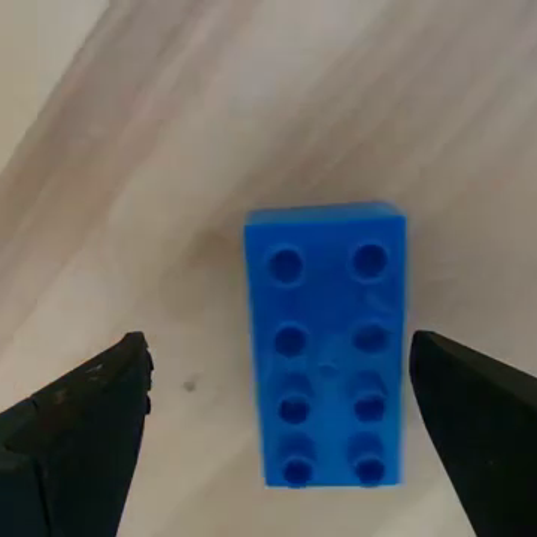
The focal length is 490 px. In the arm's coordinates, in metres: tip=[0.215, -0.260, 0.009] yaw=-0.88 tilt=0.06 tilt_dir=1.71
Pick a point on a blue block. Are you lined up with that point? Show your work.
Blue block: pixel (325, 252)
Going straight down, the gripper lands at: (277, 357)
Offset right in the picture ≈ 0.009 m
Offset up in the picture ≈ 0.026 m
Picture right, in the arm's axes = (cos(yaw), sin(yaw)) = (cos(-0.88), sin(-0.88)) = (0.637, -0.771)
Picture up, in the arm's axes = (-sin(yaw), cos(yaw)) = (0.771, 0.637)
Move = offset right · picture right + offset up · picture up = 0.009 · (0.637, -0.771) + 0.026 · (0.771, 0.637) = (0.026, 0.010) m
Goal = tip + move = (0.215, -0.260) + (0.026, 0.010) = (0.241, -0.250) m
Length of the move = √(0.026² + 0.010²) = 0.028 m
Lined up (within 0.02 m)? 0.028 ≥ 0.02, so no
